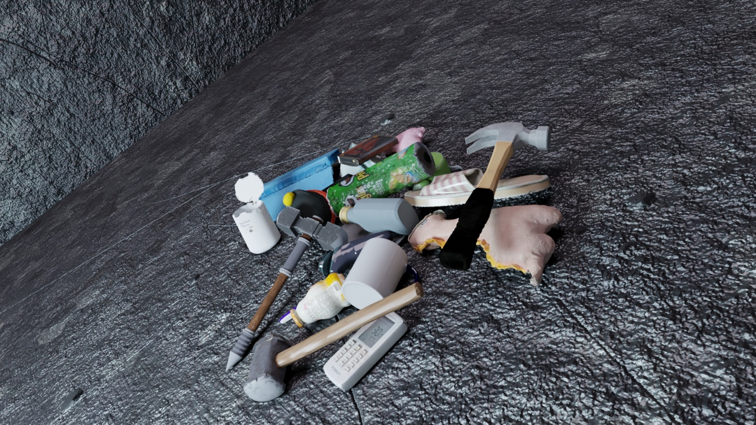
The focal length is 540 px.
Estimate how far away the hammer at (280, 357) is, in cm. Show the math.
Edges: (250, 398), (417, 282)
Real size across the line of sight ≈ 30.6 cm
Size in pixels = √((417 − 250)² + (398 − 282)²) = 203 px
Depth = focal length × real size ÷ size in pixels = 540 × 30.6 ÷ 203 = 81.4 cm
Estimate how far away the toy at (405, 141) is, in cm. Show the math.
Edges: (392, 146), (425, 131)
Real size across the line of sight ≈ 8.1 cm
Size in pixels = √((425 − 392)² + (146 − 131)²) = 36 px
Depth = focal length × real size ÷ size in pixels = 540 × 8.1 ÷ 36 = 121.5 cm
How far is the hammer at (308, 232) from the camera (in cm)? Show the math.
Edges: (346, 235), (225, 369)
Real size across the line of sight ≈ 33.4 cm
Size in pixels = √((346 − 225)² + (369 − 235)²) = 181 px
Depth = focal length × real size ÷ size in pixels = 540 × 33.4 ÷ 181 = 99.6 cm
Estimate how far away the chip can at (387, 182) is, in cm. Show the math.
Edges: (329, 202), (432, 156)
Real size across the line of sight ≈ 22.0 cm
Size in pixels = √((432 − 329)² + (202 − 156)²) = 113 px
Depth = focal length × real size ÷ size in pixels = 540 × 22.0 ÷ 113 = 105.1 cm
